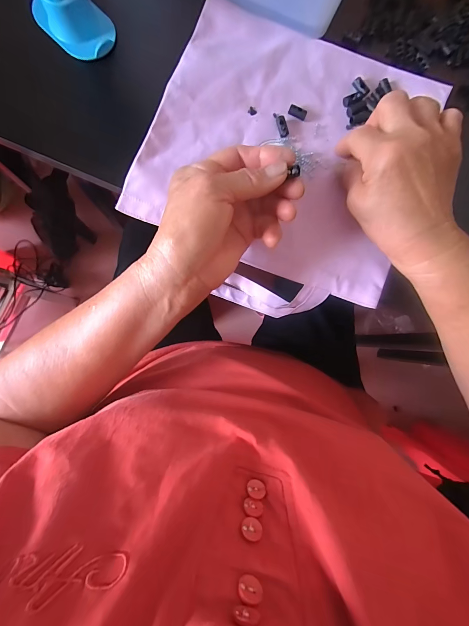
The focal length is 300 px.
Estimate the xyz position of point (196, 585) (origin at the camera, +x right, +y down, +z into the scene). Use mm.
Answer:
(-18, 129, 141)

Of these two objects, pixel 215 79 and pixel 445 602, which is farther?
pixel 215 79

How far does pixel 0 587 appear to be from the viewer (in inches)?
5.02

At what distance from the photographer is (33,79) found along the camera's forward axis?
353 mm

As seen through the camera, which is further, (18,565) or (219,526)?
(219,526)

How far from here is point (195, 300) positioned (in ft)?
0.778

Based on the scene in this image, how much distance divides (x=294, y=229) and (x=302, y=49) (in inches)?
7.56

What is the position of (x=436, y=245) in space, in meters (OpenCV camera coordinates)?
(0.155, -0.052, 0.230)

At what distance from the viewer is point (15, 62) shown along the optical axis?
0.332 metres

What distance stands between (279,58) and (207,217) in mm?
222

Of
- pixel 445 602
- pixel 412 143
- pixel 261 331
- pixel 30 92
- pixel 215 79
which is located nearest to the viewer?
pixel 445 602

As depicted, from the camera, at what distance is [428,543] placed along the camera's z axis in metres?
0.183

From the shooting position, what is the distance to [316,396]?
0.948ft

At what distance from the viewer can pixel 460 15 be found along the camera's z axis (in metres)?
0.317

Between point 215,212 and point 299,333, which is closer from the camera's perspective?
point 215,212

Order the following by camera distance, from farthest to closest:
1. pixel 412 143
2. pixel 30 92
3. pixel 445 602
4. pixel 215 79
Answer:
pixel 30 92
pixel 215 79
pixel 412 143
pixel 445 602

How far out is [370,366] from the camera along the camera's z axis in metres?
1.074

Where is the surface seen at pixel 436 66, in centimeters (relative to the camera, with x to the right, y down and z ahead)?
(21.6, -26.3, 31.9)

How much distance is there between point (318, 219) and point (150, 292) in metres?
0.174

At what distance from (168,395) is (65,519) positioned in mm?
107

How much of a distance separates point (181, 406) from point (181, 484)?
0.065m

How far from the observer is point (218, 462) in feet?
0.642

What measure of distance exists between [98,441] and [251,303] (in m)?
0.239
